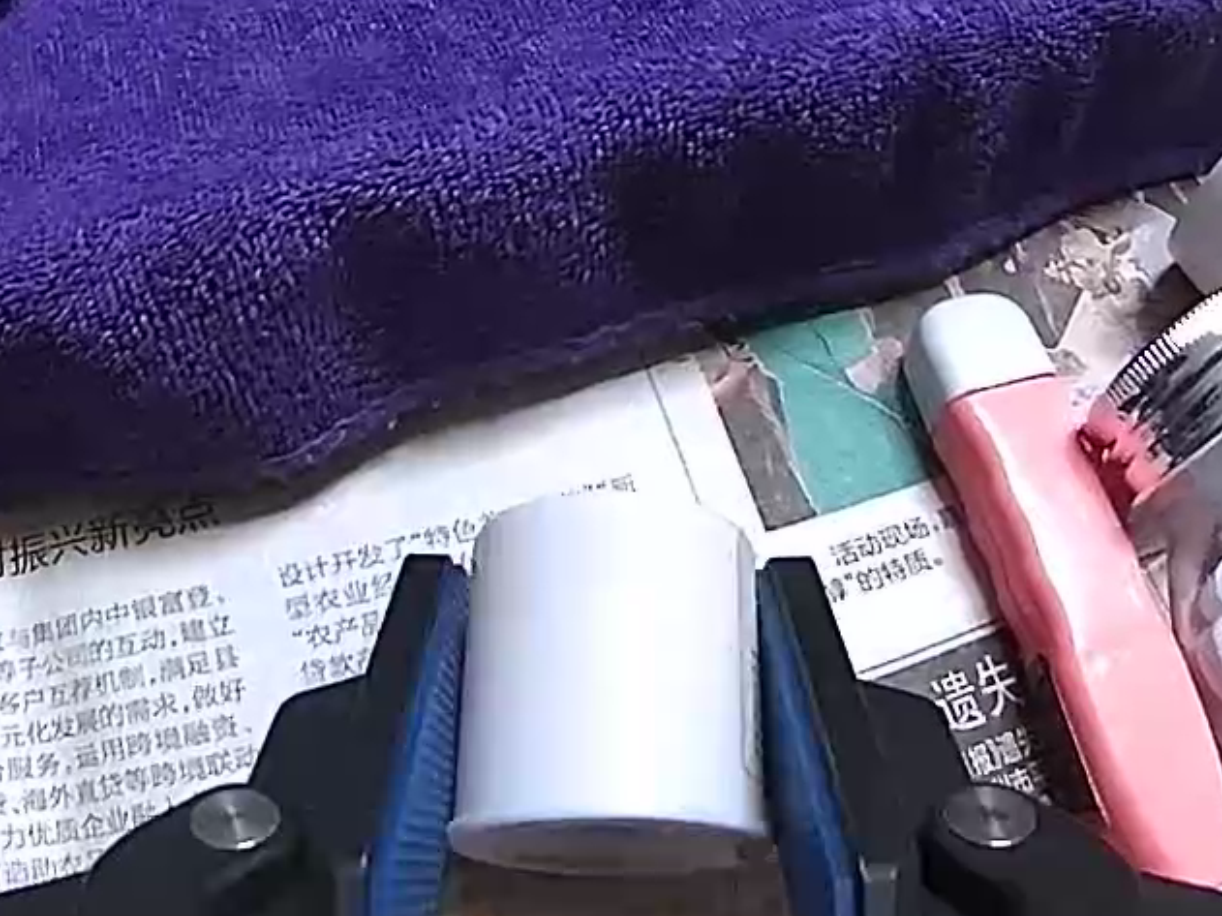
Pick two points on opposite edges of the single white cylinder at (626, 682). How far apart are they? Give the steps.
Real size: about 2.6 cm
Opposite edges: (465, 679), (757, 686)
Apparent size = sqrt((757 - 465)^2 + (686 - 679)^2) = 292 px
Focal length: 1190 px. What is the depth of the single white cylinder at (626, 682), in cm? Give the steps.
Depth = focal length * real size / apparent size = 1190 * 2.6 / 292 = 10.6 cm
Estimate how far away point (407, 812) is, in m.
0.081
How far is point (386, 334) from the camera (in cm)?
12.5
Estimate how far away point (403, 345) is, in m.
0.128
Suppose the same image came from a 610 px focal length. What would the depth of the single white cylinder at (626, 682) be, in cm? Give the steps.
Depth = focal length * real size / apparent size = 610 * 2.6 / 292 = 5.4 cm
